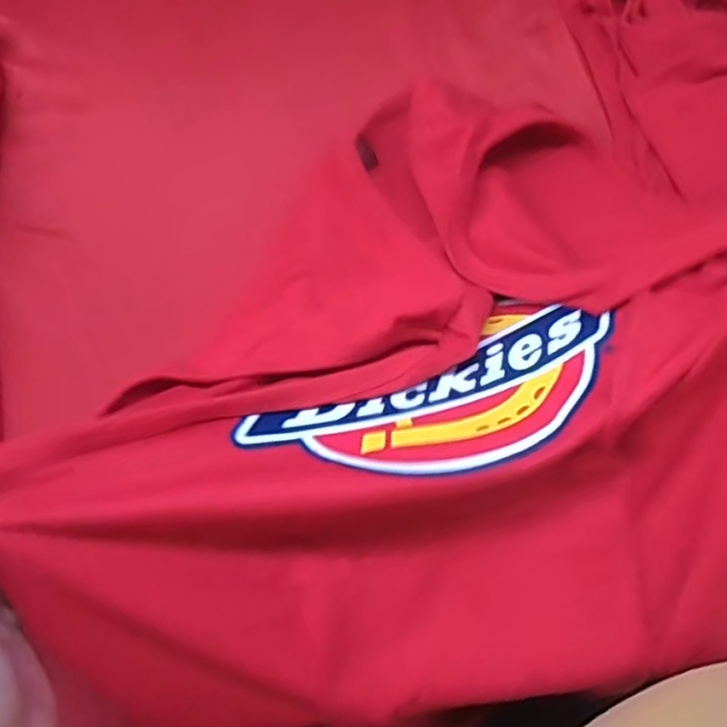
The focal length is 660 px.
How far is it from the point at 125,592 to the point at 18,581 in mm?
47

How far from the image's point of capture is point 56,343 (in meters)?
0.476

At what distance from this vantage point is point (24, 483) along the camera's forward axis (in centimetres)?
32.8

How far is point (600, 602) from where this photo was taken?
391 mm

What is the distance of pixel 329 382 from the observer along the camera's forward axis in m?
0.391

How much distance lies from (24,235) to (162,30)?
20.2 centimetres

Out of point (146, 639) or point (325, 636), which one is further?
point (325, 636)

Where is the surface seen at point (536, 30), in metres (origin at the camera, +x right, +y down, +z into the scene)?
(0.137, -0.261, 0.493)

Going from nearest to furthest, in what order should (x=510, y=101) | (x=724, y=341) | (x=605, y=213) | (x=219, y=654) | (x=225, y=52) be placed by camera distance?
(x=724, y=341) → (x=219, y=654) → (x=605, y=213) → (x=510, y=101) → (x=225, y=52)

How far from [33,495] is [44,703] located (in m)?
0.091

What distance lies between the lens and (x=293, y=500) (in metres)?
0.386

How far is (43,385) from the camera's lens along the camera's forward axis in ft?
1.547

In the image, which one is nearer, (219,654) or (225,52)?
(219,654)

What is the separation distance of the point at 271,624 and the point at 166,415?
0.128 m

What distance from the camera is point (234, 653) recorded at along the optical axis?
0.369 meters

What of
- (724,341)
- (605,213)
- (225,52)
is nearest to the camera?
(724,341)

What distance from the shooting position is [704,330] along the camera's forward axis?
1.093ft

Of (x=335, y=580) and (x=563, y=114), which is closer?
(x=335, y=580)

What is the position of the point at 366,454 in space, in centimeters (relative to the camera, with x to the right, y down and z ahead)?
(0.3, 4.8, 35.7)

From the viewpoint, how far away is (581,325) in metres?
0.377

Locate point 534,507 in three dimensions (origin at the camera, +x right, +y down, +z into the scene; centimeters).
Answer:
(10.2, 8.4, 39.1)

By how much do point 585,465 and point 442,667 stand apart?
146 mm

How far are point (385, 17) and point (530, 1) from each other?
0.117m
